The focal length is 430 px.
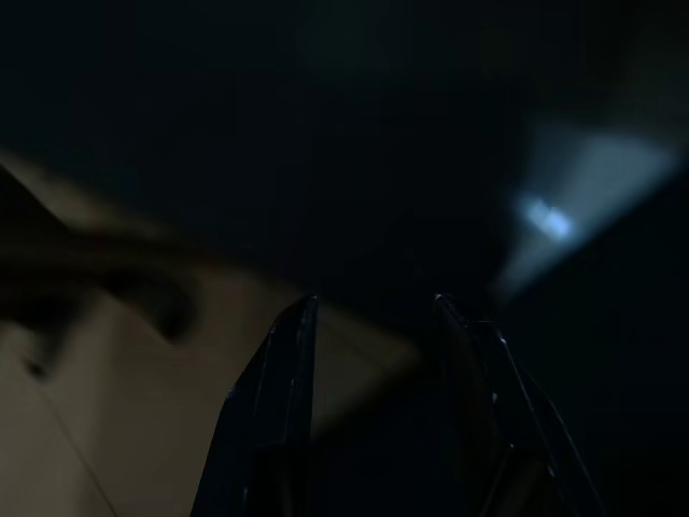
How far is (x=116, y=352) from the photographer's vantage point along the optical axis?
0.827 m

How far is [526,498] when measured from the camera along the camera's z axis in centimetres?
7.5

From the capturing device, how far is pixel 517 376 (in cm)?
7.0

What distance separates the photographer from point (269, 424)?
0.069 m

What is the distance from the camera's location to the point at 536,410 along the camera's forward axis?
6.7cm

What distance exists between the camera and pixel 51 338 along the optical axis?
0.873m

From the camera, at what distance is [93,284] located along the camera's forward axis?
74.4 cm

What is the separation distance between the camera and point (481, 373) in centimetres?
7.6

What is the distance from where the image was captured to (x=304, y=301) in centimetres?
9.7
